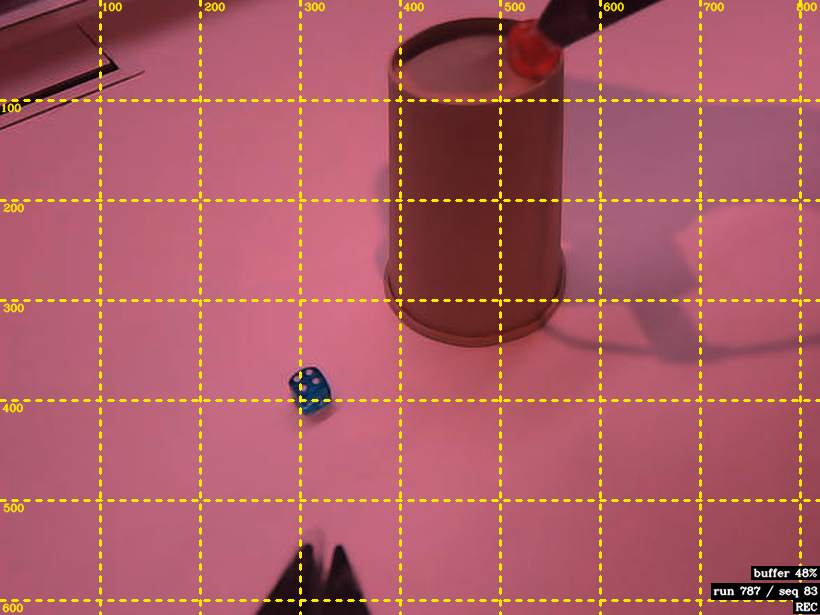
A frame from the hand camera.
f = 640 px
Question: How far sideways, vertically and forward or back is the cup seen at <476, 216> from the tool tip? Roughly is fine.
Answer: right: 1 inch, up: 0 inches, forward: 5 inches

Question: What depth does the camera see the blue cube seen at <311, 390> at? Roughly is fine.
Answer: ~9 inches

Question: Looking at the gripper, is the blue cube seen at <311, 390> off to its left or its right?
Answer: left

